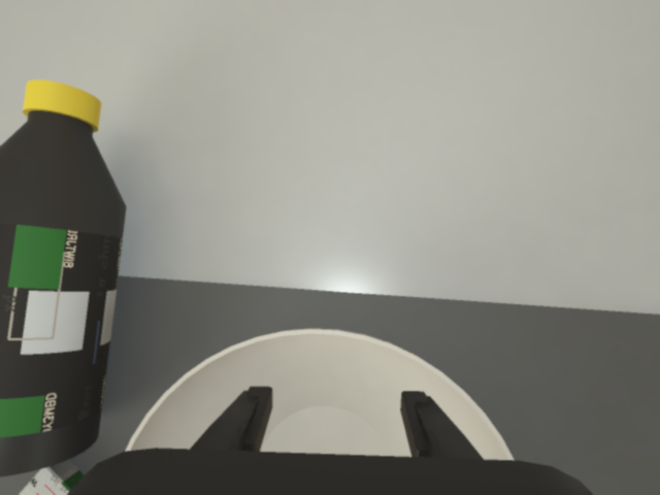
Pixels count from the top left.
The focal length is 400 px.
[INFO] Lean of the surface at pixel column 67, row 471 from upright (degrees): 0
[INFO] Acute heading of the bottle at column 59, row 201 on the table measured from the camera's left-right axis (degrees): 85
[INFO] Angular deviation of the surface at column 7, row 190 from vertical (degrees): 77
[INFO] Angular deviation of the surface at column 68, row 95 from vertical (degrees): 47
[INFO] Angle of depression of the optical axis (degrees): 85
